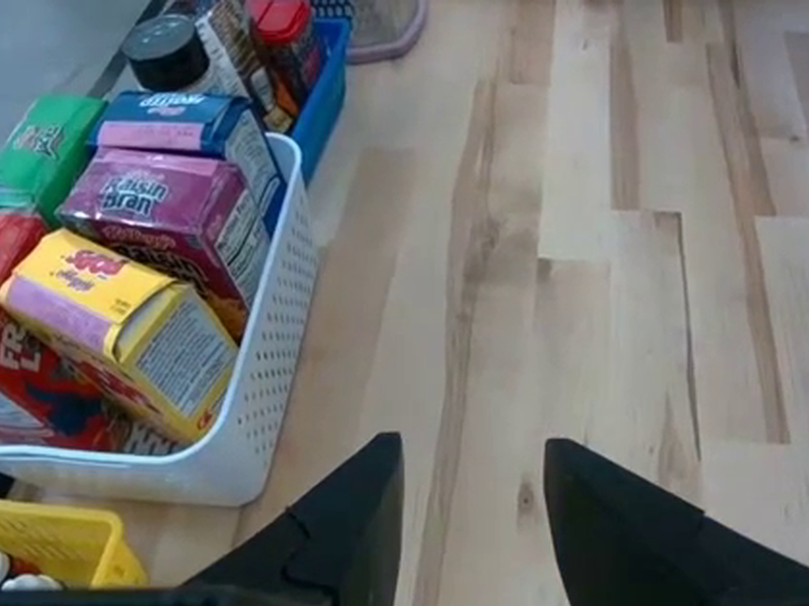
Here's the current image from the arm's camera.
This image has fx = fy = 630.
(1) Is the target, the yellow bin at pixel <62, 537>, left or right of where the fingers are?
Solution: left
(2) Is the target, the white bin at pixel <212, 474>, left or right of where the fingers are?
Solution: left
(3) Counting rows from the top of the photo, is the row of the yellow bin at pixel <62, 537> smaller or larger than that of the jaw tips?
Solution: larger
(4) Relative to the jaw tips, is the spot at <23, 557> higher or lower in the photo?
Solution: lower
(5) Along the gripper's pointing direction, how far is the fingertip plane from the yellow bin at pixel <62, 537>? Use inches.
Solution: 5.3 inches
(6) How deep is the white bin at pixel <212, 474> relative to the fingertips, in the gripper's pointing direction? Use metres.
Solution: 0.136 metres
